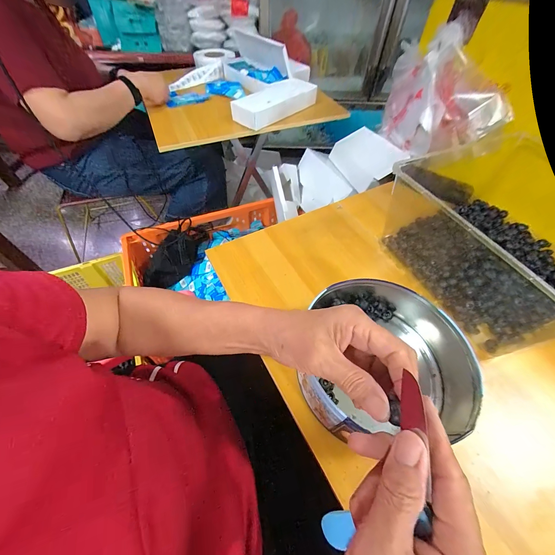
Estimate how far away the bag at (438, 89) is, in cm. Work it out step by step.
Edge pixels: (380, 133), (484, 76)
True span ≈ 26.3 cm
Span in pixels = √((484 − 380)² + (133 − 76)²) = 119 px
Focal length ≈ 260 px
Depth = focal length × true span ÷ span in pixels = 260 × 26.3 ÷ 119 = 57.5 cm
